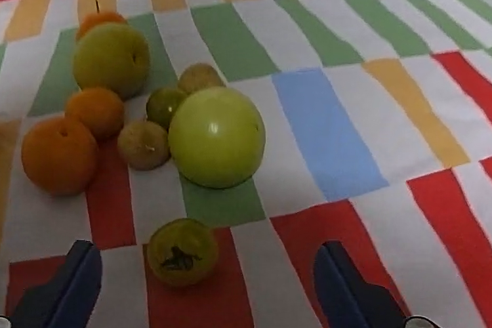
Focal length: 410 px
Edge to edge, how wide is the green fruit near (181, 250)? Approx. 29 mm
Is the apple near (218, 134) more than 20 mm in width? Yes
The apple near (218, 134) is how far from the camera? Approx. 184 mm
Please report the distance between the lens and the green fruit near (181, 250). Approx. 154 mm
